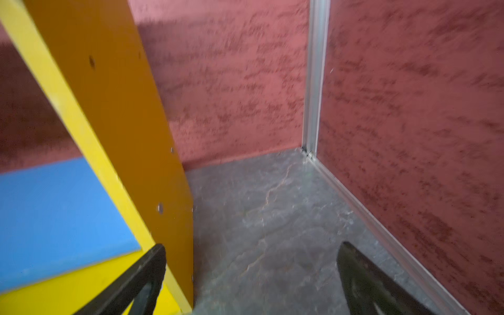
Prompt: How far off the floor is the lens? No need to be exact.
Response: 274 mm

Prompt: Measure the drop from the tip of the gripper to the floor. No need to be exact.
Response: 183 mm

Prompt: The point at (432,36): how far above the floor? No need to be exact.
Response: 257 mm

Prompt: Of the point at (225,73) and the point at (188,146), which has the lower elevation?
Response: The point at (188,146)

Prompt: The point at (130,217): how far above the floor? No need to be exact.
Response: 162 mm

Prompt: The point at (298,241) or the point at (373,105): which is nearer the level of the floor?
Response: The point at (298,241)

